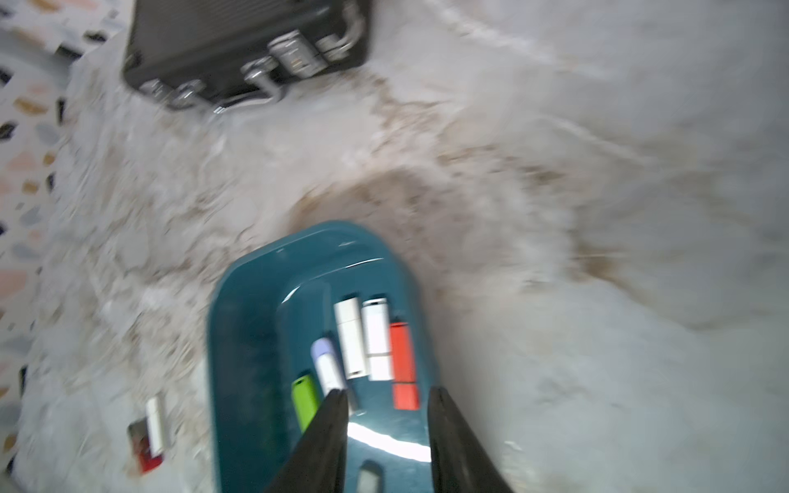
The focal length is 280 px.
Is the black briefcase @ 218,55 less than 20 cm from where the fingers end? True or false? False
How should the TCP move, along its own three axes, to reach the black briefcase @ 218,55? 15.6 cm left; 11.9 cm up; 22.8 cm forward
